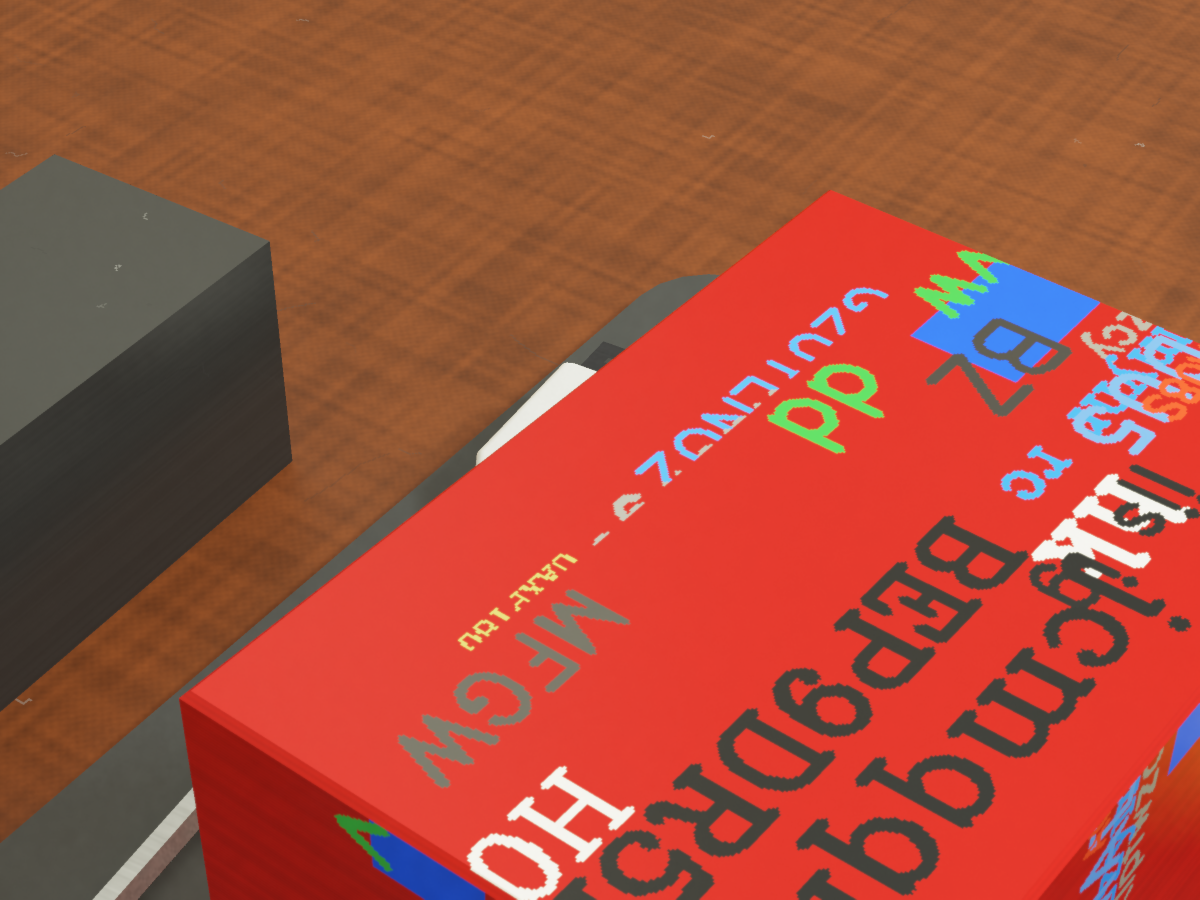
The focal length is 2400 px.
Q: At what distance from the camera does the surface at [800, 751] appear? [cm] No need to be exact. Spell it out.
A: twenty-one centimetres
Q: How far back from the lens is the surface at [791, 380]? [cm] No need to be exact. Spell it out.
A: twenty-four centimetres
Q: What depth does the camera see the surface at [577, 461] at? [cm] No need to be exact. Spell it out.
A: twenty-three centimetres
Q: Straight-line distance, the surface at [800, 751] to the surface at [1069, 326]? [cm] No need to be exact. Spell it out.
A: seven centimetres
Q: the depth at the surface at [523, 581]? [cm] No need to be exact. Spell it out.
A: twenty-two centimetres
